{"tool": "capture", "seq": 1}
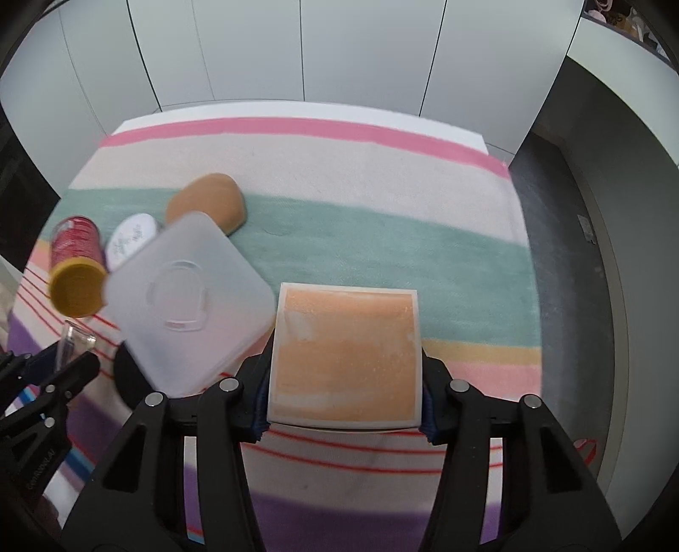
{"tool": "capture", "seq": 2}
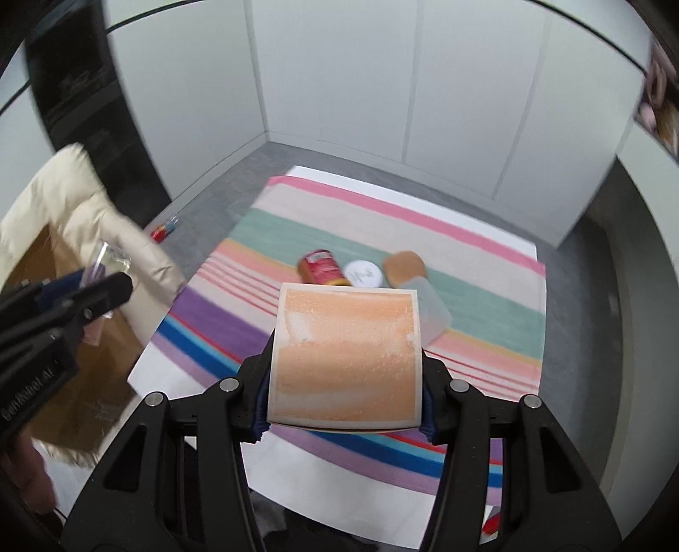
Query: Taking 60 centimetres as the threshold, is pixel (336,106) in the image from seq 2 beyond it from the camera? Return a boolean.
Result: true
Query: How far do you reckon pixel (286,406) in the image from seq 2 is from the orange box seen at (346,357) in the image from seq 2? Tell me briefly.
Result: About 2.5 centimetres.
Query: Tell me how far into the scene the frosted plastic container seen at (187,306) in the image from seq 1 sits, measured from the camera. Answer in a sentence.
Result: The camera is 11.2 centimetres from the frosted plastic container seen at (187,306) in the image from seq 1.
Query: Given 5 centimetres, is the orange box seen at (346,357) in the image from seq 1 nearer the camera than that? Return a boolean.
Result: false
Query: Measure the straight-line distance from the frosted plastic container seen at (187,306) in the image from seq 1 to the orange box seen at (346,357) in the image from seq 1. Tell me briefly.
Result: About 8.3 centimetres apart.
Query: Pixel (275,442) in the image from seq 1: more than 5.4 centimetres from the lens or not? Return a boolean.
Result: true
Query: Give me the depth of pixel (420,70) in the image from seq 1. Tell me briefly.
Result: Close to 68.7 centimetres.
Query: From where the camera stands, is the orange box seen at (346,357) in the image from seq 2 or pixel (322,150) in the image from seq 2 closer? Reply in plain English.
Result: Closer: the orange box seen at (346,357) in the image from seq 2
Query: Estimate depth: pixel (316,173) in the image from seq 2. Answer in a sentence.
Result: It's roughly 53.3 centimetres from the lens.
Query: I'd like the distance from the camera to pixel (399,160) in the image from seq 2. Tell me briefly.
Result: 120.3 centimetres.
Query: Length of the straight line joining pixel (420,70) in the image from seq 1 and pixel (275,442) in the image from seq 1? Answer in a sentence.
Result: They're about 101.9 centimetres apart.
